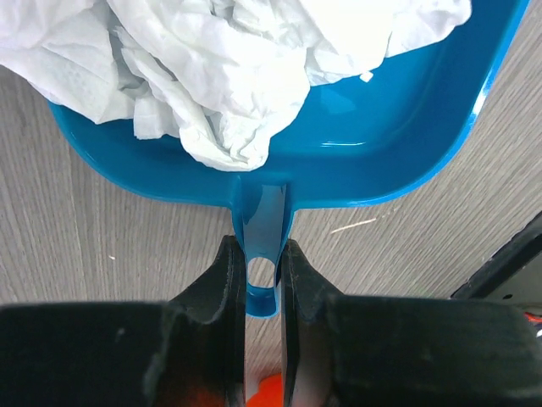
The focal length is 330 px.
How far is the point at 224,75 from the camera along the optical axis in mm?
77

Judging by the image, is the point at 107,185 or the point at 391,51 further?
the point at 107,185

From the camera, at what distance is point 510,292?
0.225 meters

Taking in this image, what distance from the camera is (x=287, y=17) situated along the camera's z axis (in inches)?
2.92

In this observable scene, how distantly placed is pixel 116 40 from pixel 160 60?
1.2 centimetres

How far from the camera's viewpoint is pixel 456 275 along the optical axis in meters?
0.211

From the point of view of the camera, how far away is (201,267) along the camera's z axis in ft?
0.593

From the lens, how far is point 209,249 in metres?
0.172

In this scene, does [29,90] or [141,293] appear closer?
[29,90]

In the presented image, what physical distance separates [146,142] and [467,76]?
0.334ft

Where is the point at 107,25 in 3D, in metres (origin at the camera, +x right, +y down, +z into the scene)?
(-0.039, -0.042, 0.077)

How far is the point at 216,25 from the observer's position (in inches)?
2.82

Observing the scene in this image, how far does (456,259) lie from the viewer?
200 millimetres

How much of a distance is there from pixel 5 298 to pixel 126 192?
0.110 meters

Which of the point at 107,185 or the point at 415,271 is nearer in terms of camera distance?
the point at 107,185

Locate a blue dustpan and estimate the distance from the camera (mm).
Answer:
(399, 144), 111 mm

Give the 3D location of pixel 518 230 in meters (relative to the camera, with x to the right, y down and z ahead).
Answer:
(0.141, 0.014, 0.187)
